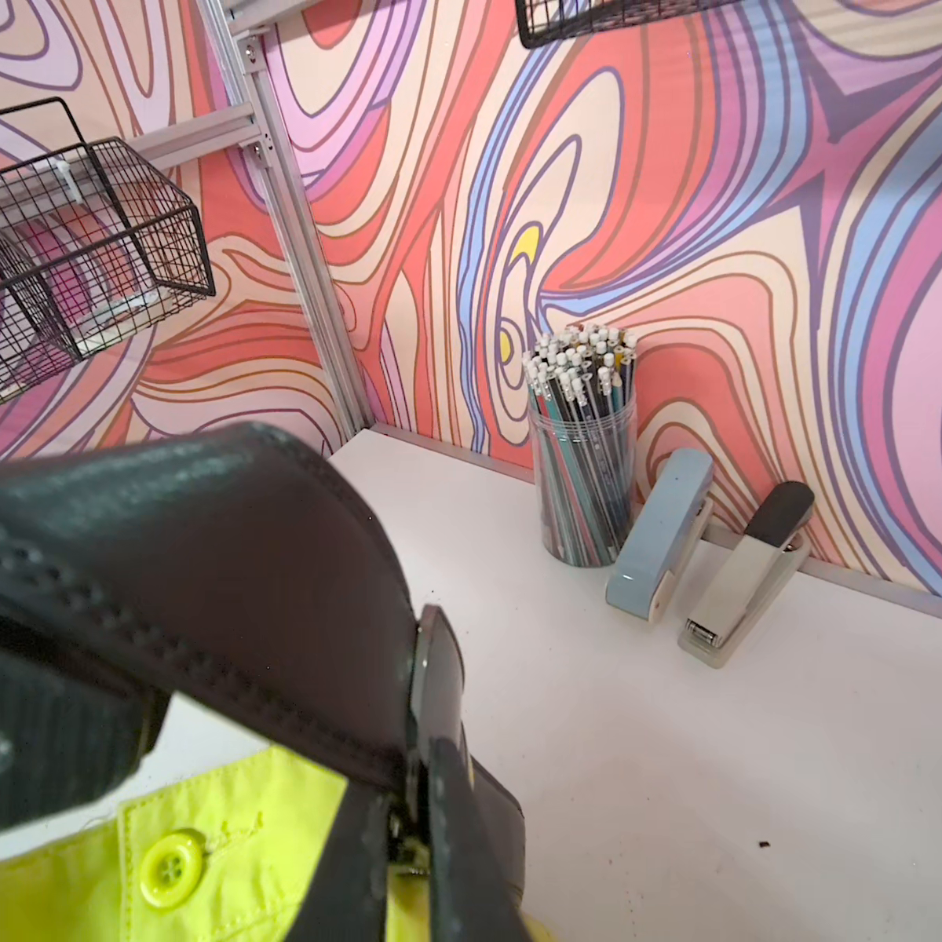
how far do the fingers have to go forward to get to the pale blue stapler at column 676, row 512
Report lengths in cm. 31.7 cm ahead.
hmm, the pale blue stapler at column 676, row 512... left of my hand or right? Going by the photo, right.
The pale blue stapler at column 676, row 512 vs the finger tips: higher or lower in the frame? The pale blue stapler at column 676, row 512 is higher in the frame.
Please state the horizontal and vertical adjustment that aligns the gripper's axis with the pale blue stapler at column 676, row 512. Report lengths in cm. The gripper should go 21.2 cm right and 13.7 cm down.
